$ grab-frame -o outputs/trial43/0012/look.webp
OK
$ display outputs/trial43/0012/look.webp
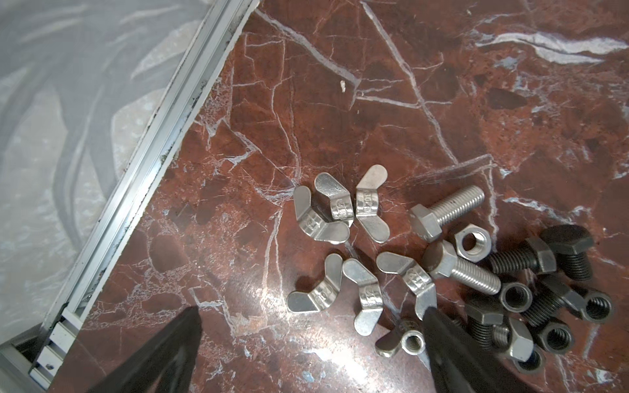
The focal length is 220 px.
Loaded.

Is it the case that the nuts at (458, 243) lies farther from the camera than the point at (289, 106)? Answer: no
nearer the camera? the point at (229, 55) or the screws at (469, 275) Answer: The screws at (469, 275) are closest.
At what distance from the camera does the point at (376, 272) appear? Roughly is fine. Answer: The camera is 7 inches from the point at (376, 272).
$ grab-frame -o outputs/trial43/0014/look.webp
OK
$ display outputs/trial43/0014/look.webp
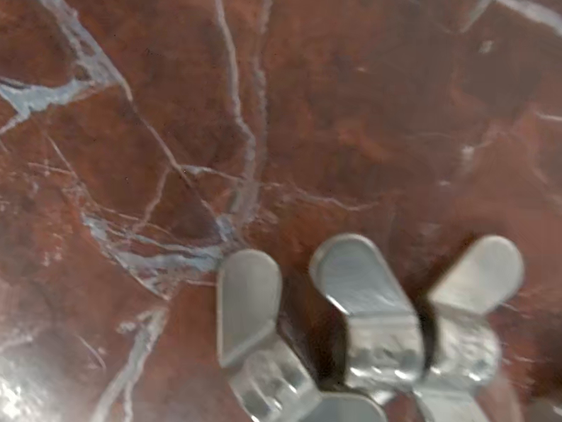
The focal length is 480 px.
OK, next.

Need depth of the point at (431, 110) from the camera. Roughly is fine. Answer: 5 inches or so.
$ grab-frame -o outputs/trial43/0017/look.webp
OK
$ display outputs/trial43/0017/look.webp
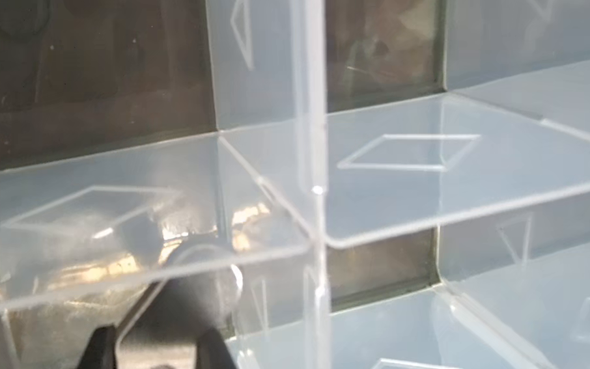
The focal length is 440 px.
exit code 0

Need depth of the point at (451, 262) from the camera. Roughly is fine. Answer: It's 7 inches away.
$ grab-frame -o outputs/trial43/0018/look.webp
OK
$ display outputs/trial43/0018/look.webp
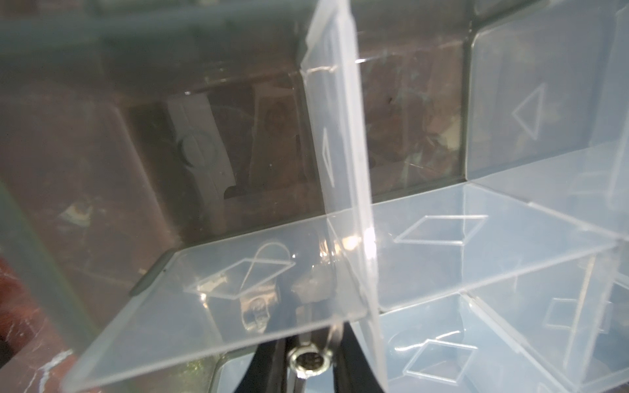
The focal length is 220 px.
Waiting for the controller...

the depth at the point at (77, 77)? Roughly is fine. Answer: Estimated at 3 inches.
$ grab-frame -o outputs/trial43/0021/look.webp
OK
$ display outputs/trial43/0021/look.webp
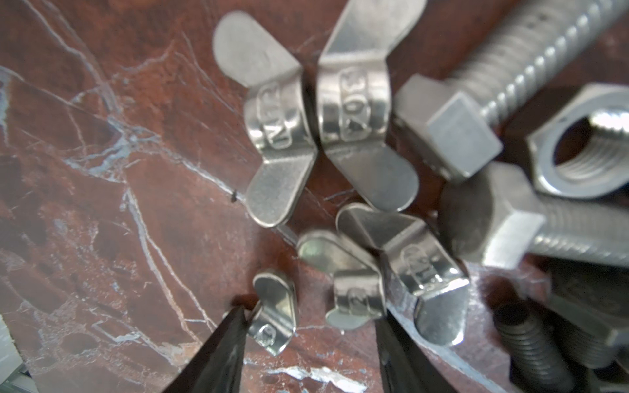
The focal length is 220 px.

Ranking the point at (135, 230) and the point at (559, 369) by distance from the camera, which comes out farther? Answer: The point at (135, 230), by depth.
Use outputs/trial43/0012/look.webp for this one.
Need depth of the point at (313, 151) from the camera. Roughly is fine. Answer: I'd estimate 7 inches.
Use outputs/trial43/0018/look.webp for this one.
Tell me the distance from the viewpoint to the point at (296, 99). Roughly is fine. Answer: Close to 3 inches.
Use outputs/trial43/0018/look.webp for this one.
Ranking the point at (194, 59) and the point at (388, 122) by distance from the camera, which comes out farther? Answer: It's the point at (388, 122).
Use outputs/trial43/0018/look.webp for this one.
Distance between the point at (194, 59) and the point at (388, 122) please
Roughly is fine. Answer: It's about 3 inches.
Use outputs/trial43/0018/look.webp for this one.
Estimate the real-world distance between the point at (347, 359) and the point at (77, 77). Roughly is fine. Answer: About 5 inches apart.
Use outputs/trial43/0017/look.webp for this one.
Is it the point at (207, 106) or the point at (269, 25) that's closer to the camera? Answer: the point at (269, 25)
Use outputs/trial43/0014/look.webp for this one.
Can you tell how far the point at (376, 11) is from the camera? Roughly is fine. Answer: I'd say 5 inches.
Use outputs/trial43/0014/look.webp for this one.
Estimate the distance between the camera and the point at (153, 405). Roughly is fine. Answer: Estimated at 5 inches.
